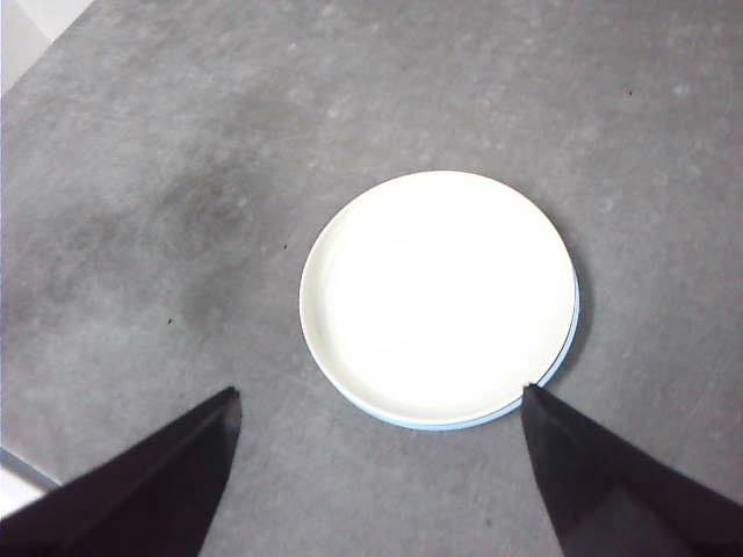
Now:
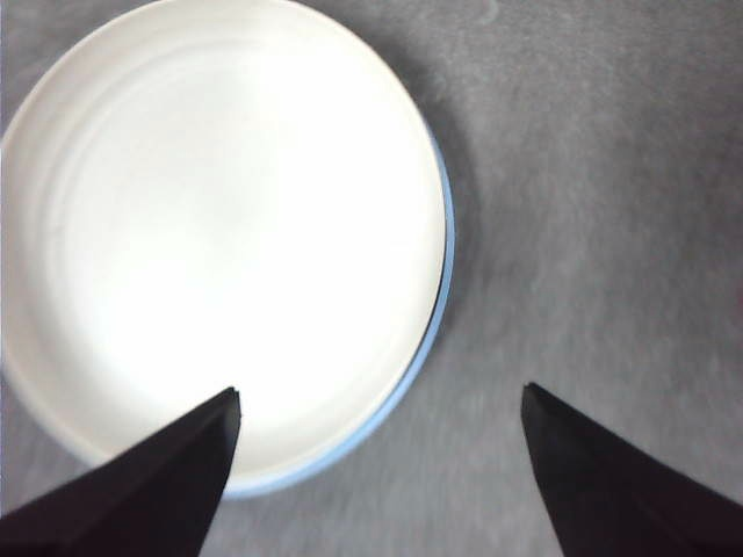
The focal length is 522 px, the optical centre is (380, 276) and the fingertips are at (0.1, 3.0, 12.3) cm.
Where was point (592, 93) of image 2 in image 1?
[667, 257]
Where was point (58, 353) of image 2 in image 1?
[322, 331]
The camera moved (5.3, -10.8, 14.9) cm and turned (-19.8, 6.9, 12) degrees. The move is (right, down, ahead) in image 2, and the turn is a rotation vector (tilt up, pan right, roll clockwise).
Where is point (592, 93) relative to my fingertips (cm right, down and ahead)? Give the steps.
Match in image 1: (667, 257)
Lens distortion: small
With the camera's turn undone = (667, 257) rotated by (19.8, -6.9, -12) degrees = (583, 17)
Disparity in y = 17 - 93 = -76 px
Pixels from centre = 17 - 276 = -259 px
Depth = (focal length × move down - pixels from centre × move ahead) / disparity = (522 × (-10.8) - (-259) × 14.9) / (-76) = (-5637.6 - (-3859.1)) / (-76) = -1778.5 / (-76) = 23.4 cm
Right of the camera = (x - centre x) × depth / focal length = (592 - 380) × 23.4 / 522 = 9.5 cm
Down from the camera = (y - centre y) × depth / focal length = (93 - 276) × 23.4 / 522 = -8.2 cm
Offset = (right, down, depth) - fingertips = (9.5, -8.2, 23.4) - (0.1, 3.0, 12.3) = (9.4, -11.2, 11.1) cm
Between the fingers? no
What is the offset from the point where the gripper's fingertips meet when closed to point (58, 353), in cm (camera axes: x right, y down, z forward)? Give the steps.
Match in image 1: (322, 331)
Lens distortion: small
With the camera's turn undone = (322, 331) rotated by (19.8, -6.9, -12) degrees = (249, 167)
Disparity in x = 249 - 58 = 191 px
Pixels from centre = 249 - 380 = -131 px
Depth = (focal length × move right - pixels from centre × move ahead) / disparity = (522 × 5.3 - (-131) × 14.9) / 191 = (2766.6 - (-1951.9)) / 191 = 4718.5 / 191 = 24.7 cm
Right of the camera = (x - centre x) × depth / focal length = (58 - 380) × 24.7 / 522 = -15.2 cm
Down from the camera = (y - centre y) × depth / focal length = (353 - 276) × 24.7 / 522 = 3.6 cm
Offset = (right, down, depth) - fingertips = (-15.2, 3.6, 24.7) - (0.1, 3.0, 12.3) = (-15.3, 0.6, 12.4) cm
Between the fingers? no
